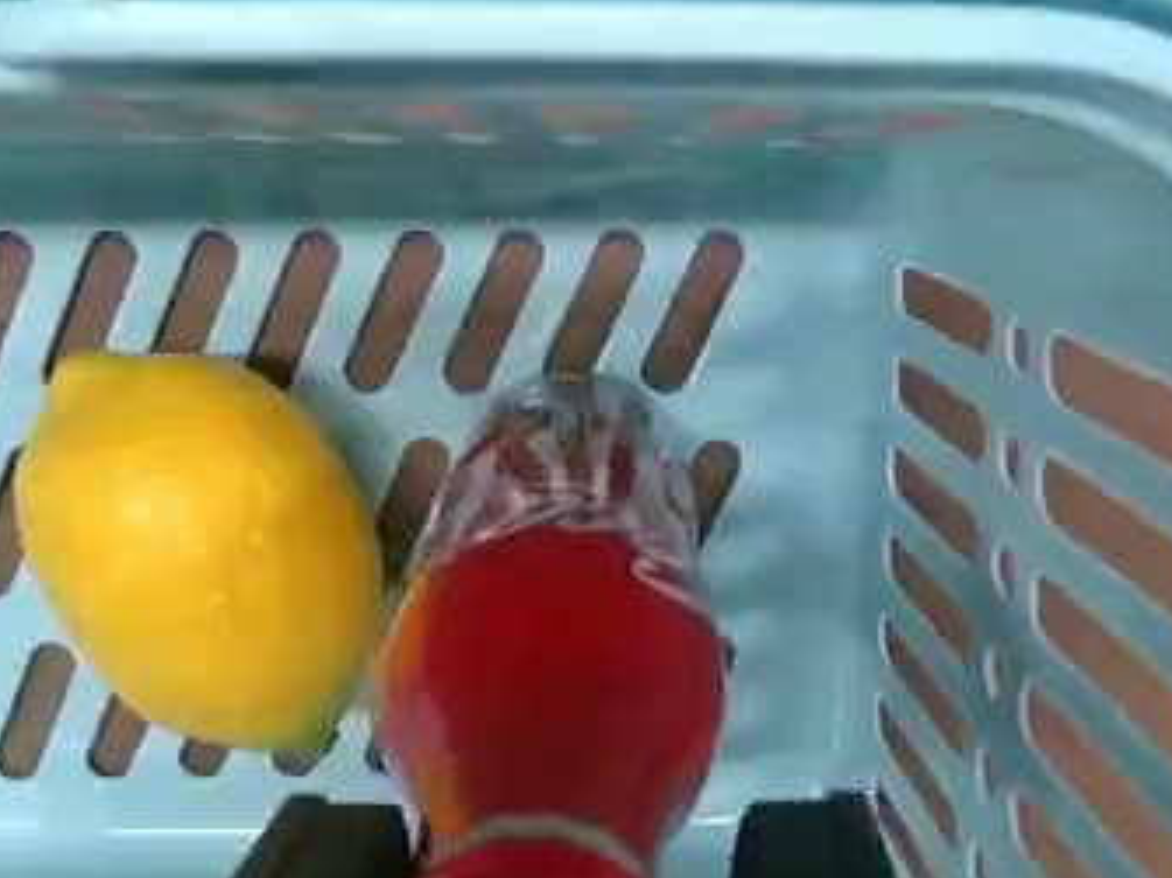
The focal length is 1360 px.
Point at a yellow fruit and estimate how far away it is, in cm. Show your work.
Position in the image: (190, 519)
Endpoints: (130, 703), (266, 385)
Size in pixels = √((266 − 130)² + (703 − 385)²) = 346 px
Real size ≈ 6.8 cm
Distance = focal length × real size / size in pixels = 1360 × 6.8 / 346 = 26.7 cm
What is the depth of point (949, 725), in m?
0.26
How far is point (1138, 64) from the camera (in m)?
0.12
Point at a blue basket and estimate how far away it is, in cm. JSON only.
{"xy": [1093, 292], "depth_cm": 18.6}
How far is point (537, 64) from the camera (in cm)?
11.8
